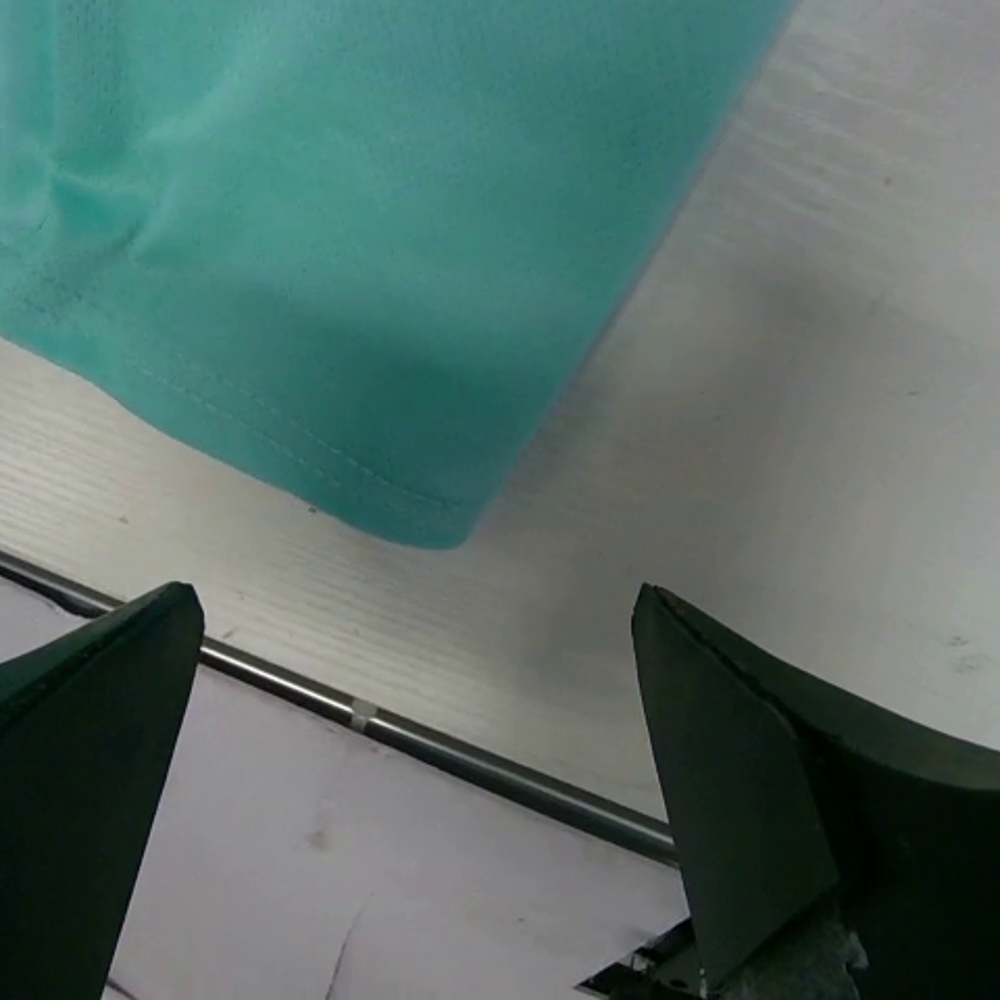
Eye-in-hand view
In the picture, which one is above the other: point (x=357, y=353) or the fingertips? In the picture, point (x=357, y=353) is above the fingertips.
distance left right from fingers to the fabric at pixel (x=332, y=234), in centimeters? Best guess: 1.6 centimeters to the left.
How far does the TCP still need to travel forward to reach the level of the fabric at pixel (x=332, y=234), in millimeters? Something like 52 millimeters.
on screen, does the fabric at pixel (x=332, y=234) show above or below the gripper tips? The fabric at pixel (x=332, y=234) appears above the gripper tips in the picture.
